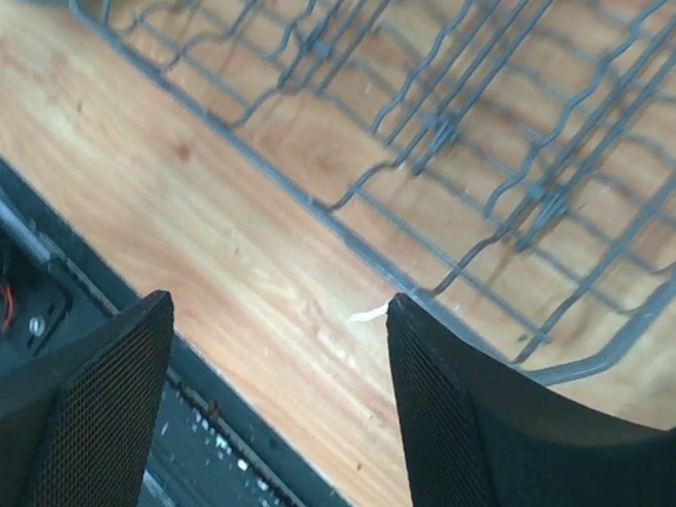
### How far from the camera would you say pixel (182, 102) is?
about 48.8 cm

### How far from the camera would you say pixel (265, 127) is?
about 45.7 cm

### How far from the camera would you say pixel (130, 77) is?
about 51.1 cm

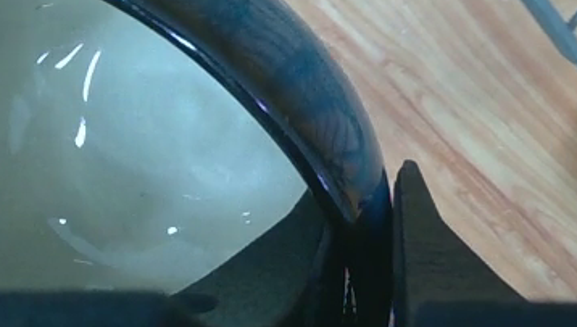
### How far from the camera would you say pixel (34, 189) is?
about 17.3 cm

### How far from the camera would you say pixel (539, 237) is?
about 37.6 cm

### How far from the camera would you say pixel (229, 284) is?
about 8.5 cm

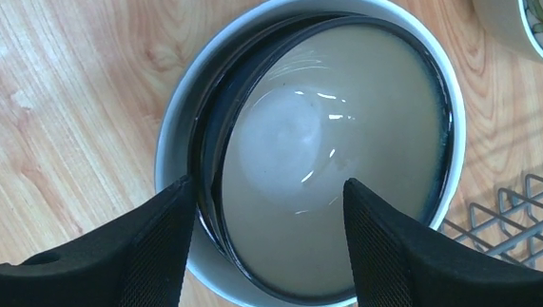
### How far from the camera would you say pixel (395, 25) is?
about 17.6 cm

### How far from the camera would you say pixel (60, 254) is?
about 7.8 cm

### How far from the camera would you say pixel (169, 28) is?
about 22.0 cm

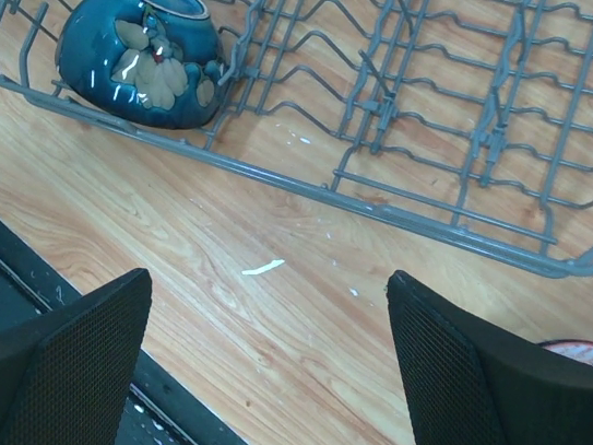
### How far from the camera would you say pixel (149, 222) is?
about 38.8 cm

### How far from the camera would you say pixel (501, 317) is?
about 33.7 cm

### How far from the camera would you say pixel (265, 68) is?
about 39.5 cm

